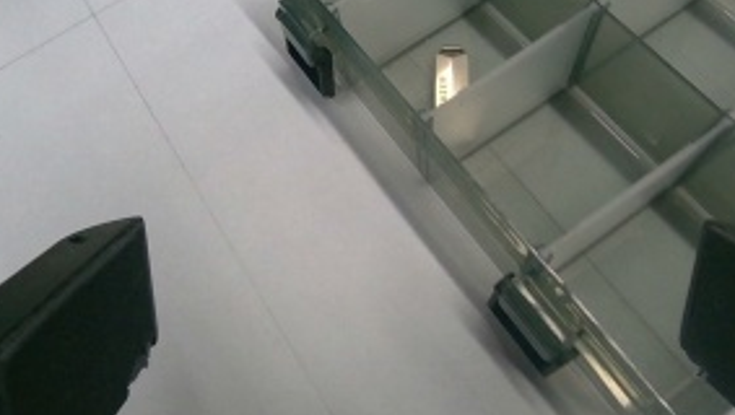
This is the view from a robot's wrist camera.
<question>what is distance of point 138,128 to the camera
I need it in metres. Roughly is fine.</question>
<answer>It's 0.21 m away.</answer>
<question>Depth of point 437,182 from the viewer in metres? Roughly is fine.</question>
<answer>Roughly 0.17 m from the viewpoint.</answer>
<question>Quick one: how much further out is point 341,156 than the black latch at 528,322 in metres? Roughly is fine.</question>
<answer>Around 0.05 m deeper.</answer>
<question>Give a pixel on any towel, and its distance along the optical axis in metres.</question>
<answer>This photo doesn't show any towel.</answer>
